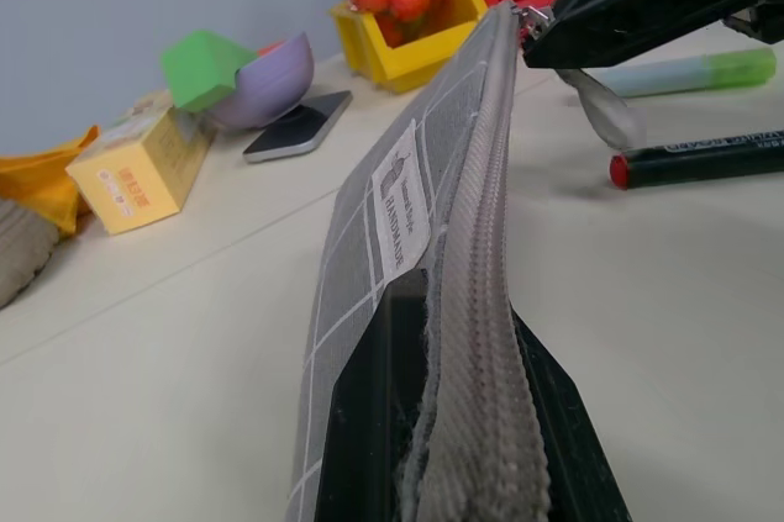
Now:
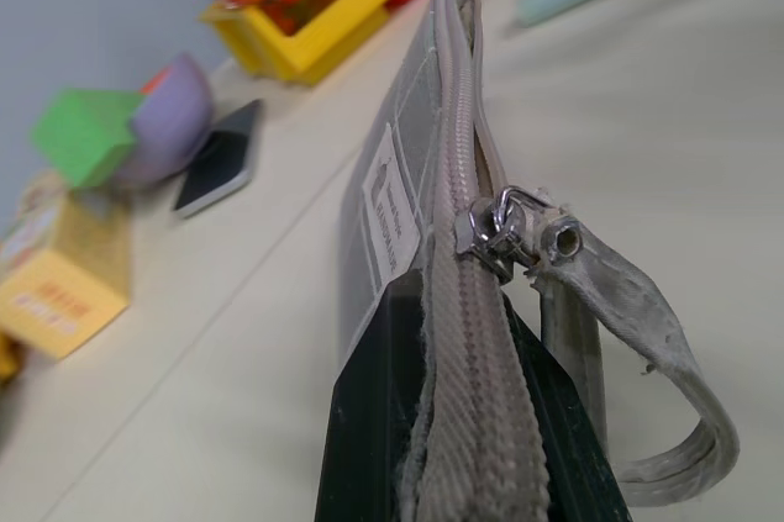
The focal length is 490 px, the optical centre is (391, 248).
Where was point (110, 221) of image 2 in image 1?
[192, 145]
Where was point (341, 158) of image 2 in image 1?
hidden
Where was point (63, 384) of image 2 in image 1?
[106, 253]
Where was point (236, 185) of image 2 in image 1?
[301, 150]
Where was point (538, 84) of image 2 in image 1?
[568, 145]
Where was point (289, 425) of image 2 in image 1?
[260, 323]
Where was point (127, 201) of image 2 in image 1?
[211, 137]
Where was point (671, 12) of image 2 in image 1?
[698, 122]
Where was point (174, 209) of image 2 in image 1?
[244, 152]
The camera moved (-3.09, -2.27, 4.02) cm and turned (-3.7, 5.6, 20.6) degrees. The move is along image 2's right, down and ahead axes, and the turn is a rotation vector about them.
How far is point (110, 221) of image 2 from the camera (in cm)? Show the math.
Same point in image 1: (192, 145)
Lens distortion: small
Without the rotation = (192, 145) rotated by (3.7, -5.6, -20.6) degrees = (101, 197)
Shift in y = 197 − 221 = -24 px
Pixels from centre = 197 − 248 = -51 px
Depth = (focal length × move down − pixels from centre × move ahead) / shift = (490 × (-2.27) − (-51) × 4.02) / (-24) = (-1112.3 − (-205.02)) / (-24) = -907.28 / (-24) = 37.8 cm
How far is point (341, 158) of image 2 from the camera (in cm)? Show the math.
Same point in image 1: hidden, so can't triangulate
Estimated depth ≈ 31.0 cm
